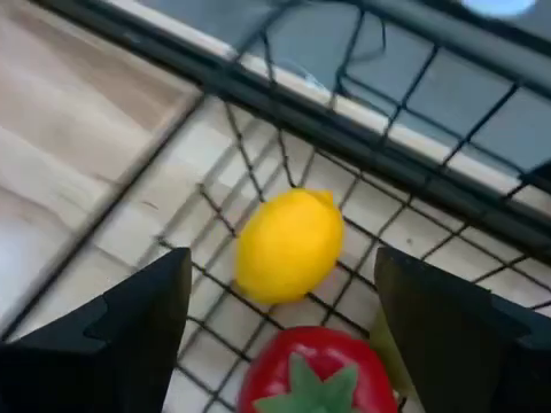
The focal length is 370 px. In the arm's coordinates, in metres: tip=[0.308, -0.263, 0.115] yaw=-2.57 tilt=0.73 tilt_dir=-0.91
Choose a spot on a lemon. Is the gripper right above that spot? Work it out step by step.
Lemon: pixel (288, 244)
Going straight down, the gripper lands at: (292, 301)
Gap right in the image ≈ -0.001 m
Gap up in the image ≈ 0.024 m
Image right, in the arm's axes = (cos(yaw), sin(yaw)) = (cos(-2.57), sin(-2.57)) = (-0.841, -0.541)
Image up, in the arm's axes = (-sin(yaw), cos(yaw)) = (0.541, -0.841)
Move = gap right · image right + gap up · image up = -0.001 · (-0.841, -0.541) + 0.024 · (0.541, -0.841) = (0.014, -0.020) m
New position = tip + move = (0.308, -0.263) + (0.014, -0.020) = (0.322, -0.283) m
Distance to move = √(0.014² + (-0.020)²) = 0.024 m
Lined up (within 0.02 m)? 0.024 ≥ 0.02, so no
